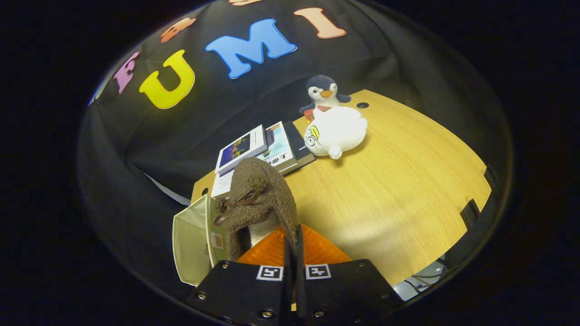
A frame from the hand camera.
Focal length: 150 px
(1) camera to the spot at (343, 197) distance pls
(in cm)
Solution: 34.4 cm, roughly.
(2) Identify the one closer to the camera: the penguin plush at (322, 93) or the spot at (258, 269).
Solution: The nearer one is the spot at (258, 269).
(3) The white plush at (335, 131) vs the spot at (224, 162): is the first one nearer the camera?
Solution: Yes
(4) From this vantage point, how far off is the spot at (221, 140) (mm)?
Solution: 728 mm from the camera.
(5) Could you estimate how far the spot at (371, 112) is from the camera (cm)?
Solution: Around 49.4 cm.
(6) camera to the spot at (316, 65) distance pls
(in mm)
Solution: Depth: 531 mm.
